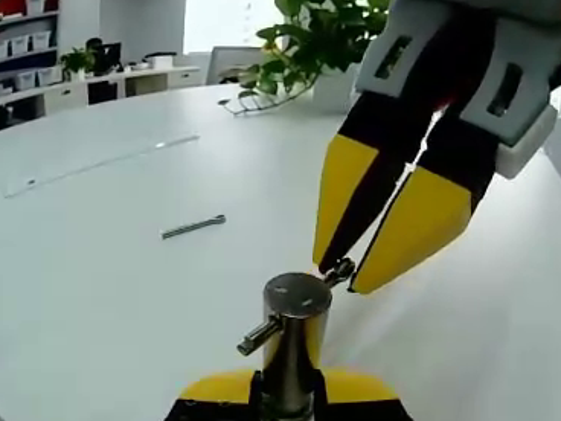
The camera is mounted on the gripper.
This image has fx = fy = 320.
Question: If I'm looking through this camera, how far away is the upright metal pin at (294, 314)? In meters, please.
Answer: About 0.084 m

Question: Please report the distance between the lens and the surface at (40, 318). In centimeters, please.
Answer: About 14.0 cm

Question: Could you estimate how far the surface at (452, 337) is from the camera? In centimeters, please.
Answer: About 15.2 cm

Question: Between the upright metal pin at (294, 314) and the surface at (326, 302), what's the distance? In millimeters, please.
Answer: About 11 mm

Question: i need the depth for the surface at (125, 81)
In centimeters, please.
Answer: About 334.4 cm

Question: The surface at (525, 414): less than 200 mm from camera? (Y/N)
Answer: Y

